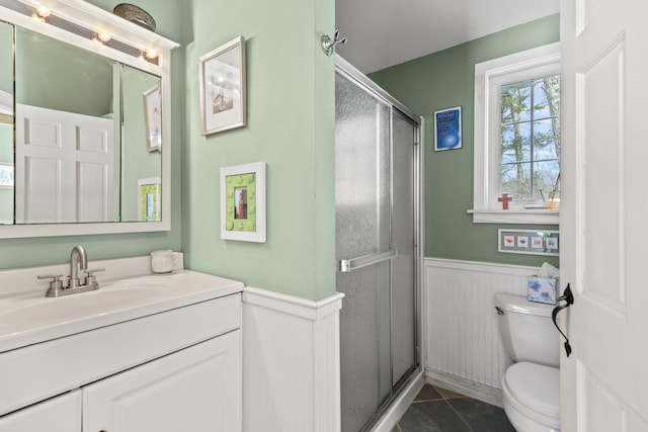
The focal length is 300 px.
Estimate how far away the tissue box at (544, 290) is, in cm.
177.4
